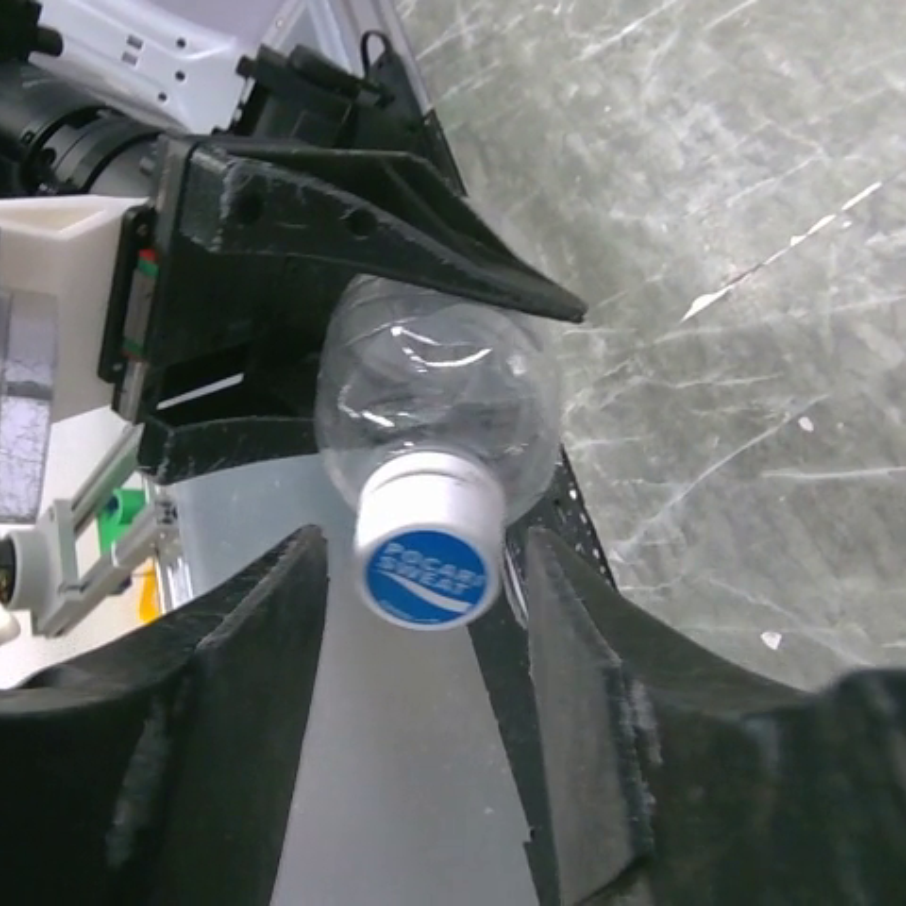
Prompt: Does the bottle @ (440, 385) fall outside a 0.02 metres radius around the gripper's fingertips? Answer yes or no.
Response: Yes.

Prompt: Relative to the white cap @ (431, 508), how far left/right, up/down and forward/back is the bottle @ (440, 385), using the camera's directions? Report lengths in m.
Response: 0.001 metres right, 0.027 metres up, 0.041 metres forward.

